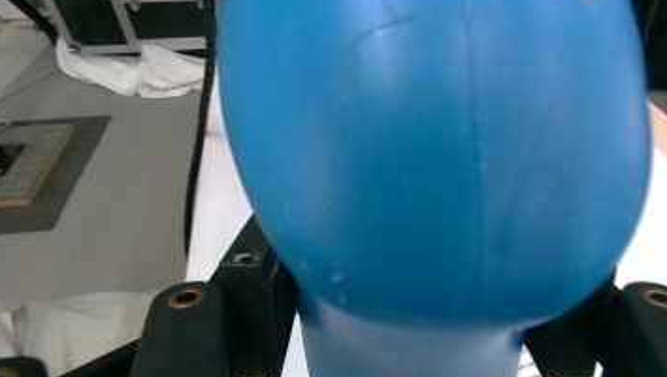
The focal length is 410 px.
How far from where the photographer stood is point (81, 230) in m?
1.25

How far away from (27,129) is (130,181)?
569 millimetres

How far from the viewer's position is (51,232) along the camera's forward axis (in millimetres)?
1256

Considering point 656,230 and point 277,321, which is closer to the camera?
point 277,321

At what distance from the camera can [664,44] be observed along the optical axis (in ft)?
5.48

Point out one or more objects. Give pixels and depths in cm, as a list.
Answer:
- bottle (432,146): 4.3 cm

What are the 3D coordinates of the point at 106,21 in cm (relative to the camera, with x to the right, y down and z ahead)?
(-93.9, -69.2, 177.6)

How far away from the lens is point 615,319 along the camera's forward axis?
0.208ft

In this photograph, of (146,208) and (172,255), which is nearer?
(172,255)

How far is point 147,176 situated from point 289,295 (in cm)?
147.9

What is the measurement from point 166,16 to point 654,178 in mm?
1838

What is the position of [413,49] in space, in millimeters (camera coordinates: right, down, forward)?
(8, -14, 42)

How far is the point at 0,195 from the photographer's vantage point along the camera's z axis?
136.4 centimetres

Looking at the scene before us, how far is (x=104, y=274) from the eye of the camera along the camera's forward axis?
1138mm

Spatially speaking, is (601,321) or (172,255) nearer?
(601,321)

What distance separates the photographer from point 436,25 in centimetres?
4.1

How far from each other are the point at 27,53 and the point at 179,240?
1619 mm

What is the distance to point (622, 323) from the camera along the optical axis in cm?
6.0
